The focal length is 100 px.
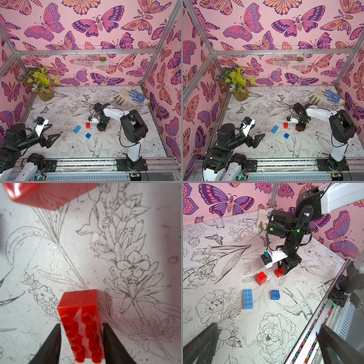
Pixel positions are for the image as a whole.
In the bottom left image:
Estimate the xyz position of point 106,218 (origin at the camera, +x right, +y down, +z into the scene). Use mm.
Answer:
(10, -34, 69)

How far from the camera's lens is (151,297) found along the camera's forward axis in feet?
0.303

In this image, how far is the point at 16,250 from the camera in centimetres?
8.1

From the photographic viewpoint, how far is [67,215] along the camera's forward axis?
69mm

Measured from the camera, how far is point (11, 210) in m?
0.069

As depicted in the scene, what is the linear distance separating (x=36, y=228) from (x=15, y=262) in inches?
1.46

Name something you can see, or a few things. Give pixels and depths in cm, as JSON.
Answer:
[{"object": "long red brick", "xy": [78, 302], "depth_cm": 8.0}]

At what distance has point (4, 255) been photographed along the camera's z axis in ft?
0.273

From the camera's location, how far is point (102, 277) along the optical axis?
8.7 cm

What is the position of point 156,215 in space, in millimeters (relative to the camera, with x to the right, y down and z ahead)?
(41, -34, 67)

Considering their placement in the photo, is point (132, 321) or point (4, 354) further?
point (4, 354)

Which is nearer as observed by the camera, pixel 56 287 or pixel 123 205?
pixel 123 205

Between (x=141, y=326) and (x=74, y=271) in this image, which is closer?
(x=74, y=271)

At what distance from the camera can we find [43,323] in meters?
0.115

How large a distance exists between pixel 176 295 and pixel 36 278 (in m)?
0.121

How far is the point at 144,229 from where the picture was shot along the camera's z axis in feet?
0.233

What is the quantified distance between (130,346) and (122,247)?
10.7 centimetres

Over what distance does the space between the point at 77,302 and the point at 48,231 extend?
0.055 meters
